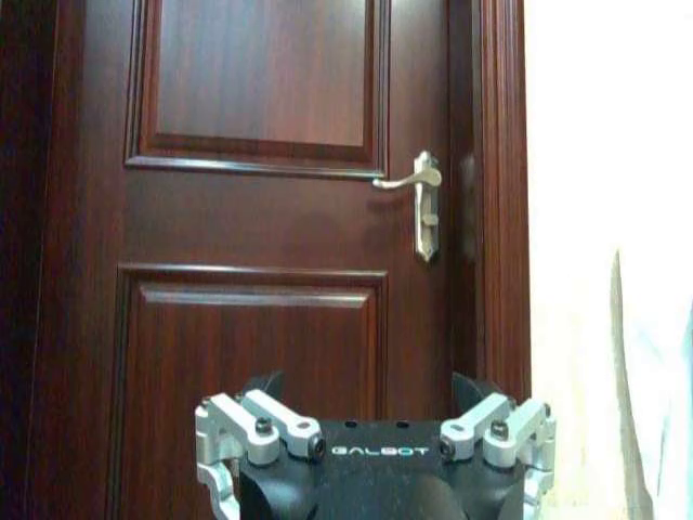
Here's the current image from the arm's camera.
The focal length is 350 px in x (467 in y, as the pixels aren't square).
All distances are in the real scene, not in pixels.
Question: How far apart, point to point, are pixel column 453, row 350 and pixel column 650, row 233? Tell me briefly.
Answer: Roughly 34 centimeters.

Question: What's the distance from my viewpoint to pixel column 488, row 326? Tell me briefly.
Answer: 51 centimeters, roughly.

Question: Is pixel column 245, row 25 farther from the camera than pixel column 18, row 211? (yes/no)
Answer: yes

